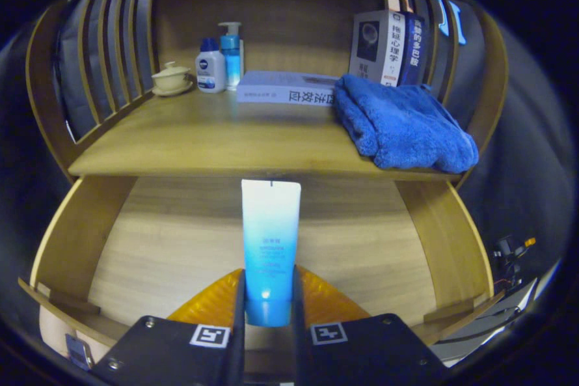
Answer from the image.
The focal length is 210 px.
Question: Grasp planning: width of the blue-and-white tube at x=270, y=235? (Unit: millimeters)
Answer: about 32 millimeters

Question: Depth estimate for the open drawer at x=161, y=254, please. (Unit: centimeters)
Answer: about 24.2 centimeters

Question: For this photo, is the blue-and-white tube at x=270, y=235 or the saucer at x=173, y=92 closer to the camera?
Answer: the blue-and-white tube

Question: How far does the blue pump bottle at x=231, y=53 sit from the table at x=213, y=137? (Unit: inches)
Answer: about 10.2 inches

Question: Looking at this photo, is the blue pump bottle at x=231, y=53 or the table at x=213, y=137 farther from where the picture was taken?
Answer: the blue pump bottle

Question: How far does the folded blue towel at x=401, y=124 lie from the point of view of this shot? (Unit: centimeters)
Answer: about 16.7 centimeters

